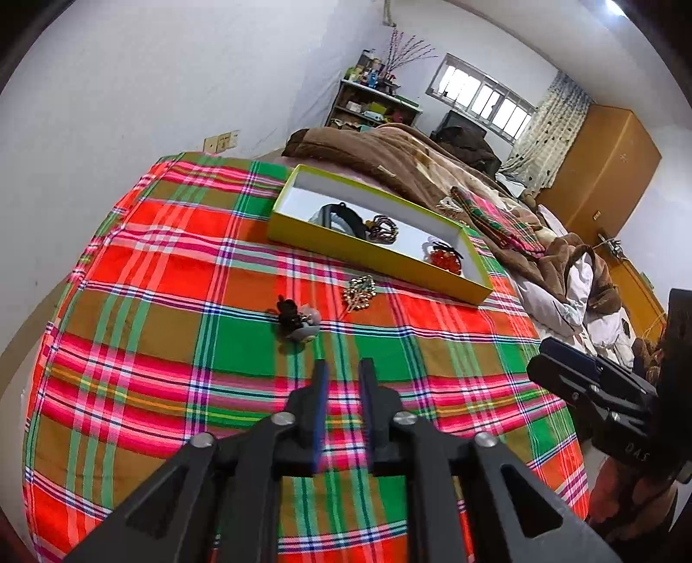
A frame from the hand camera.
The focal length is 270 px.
depth to the tray @ (372, 256) (centimeters) ... 26.7
the plaid cloth @ (173, 269) z-depth (centimeters) ... 19.0
z offset the spot at pixel (507, 181) from the spot at pixel (268, 243) (centimeters) ... 177.3
closer to camera (the spot at pixel (507, 412) vs the spot at pixel (551, 237)) ... spot at pixel (507, 412)
